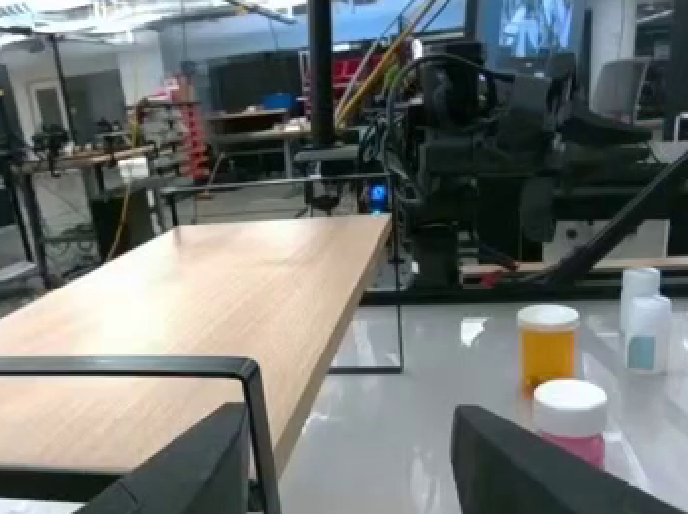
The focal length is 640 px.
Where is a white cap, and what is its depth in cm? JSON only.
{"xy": [572, 402], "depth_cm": 35.9}
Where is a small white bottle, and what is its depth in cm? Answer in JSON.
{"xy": [647, 333], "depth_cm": 49.0}
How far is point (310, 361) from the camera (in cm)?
25.2
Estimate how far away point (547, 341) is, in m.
0.490
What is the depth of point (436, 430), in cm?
42.2
